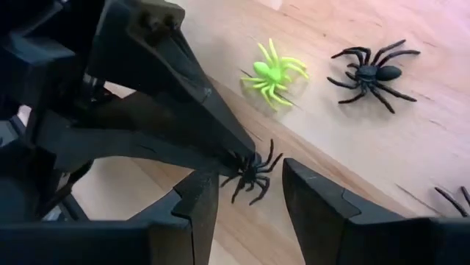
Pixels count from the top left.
Prompt: If the small black plastic spider seen at (457, 205) should be pushed away from the small yellow-green plastic spider seen at (273, 77), do the fingers go on its left or right side in the camera image?
Response: Left.

Prompt: If you push the small black plastic spider seen at (457, 205) sideways from its left side, as seen from the camera, does it move away from the gripper or toward the gripper?
Response: Away from the gripper.

